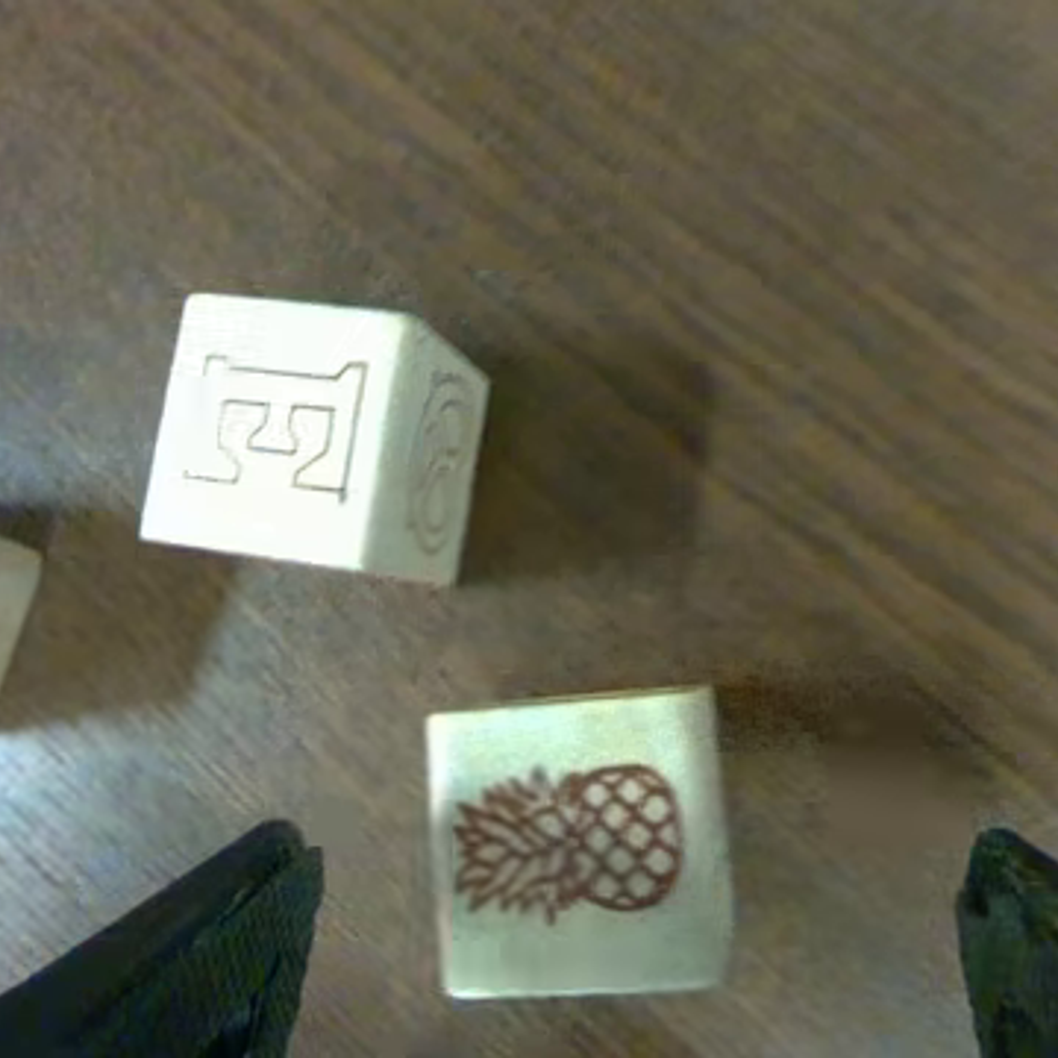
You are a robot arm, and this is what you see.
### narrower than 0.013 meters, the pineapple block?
nope

